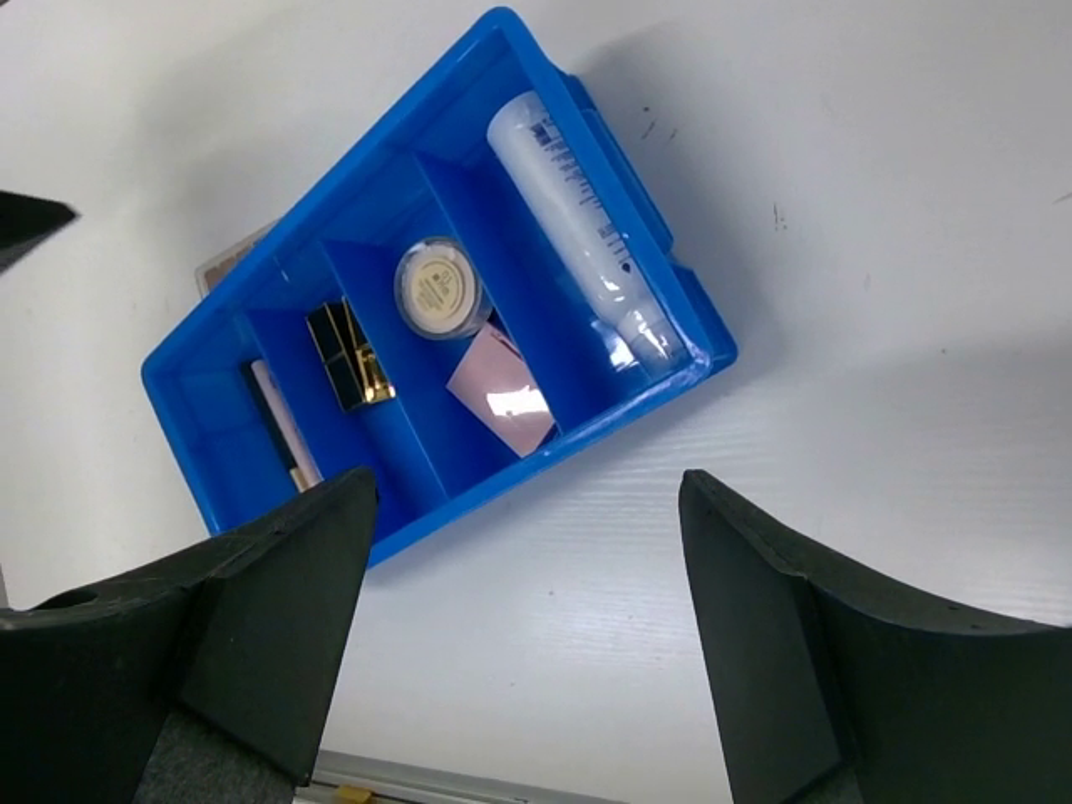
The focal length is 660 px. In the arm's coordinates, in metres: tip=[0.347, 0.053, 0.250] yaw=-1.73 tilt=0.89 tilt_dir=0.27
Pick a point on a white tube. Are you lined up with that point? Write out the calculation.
White tube: at (526, 141)
Where the gripper would land if it went straight down: (739, 403)
Error right in the picture ≈ -0.101 m
Error up in the picture ≈ 0.136 m
Picture right, in the arm's axes = (cos(yaw), sin(yaw)) = (cos(-1.73), sin(-1.73)) = (-0.159, -0.987)
Picture up, in the arm's axes = (-sin(yaw), cos(yaw)) = (0.987, -0.159)
Move = error right × picture right + error up × picture up = -0.101 × (-0.159, -0.987) + 0.136 × (0.987, -0.159) = (0.150, 0.078) m
Target = tip + move = (0.347, 0.053) + (0.150, 0.078) = (0.497, 0.131) m
Length of the move = √(0.150² + 0.078²) = 0.169 m
Lined up (within 0.02 m)? 0.169 ≥ 0.02, so no
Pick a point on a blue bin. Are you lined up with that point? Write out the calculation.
Blue bin: at (422, 176)
Where the gripper would land if it went straight down: (739, 403)
Error right in the picture ≈ -0.158 m
Error up in the picture ≈ 0.121 m
Picture right, in the arm's axes = (cos(yaw), sin(yaw)) = (cos(-1.73), sin(-1.73)) = (-0.159, -0.987)
Picture up, in the arm's axes = (-sin(yaw), cos(yaw)) = (0.987, -0.159)
Move = error right × picture right + error up × picture up = -0.158 × (-0.159, -0.987) + 0.121 × (0.987, -0.159) = (0.145, 0.137) m
Target = tip + move = (0.347, 0.053) + (0.145, 0.137) = (0.492, 0.190) m
Length of the move = √(0.145² + 0.137²) = 0.199 m
Lined up (within 0.02 m)? 0.199 ≥ 0.02, so no
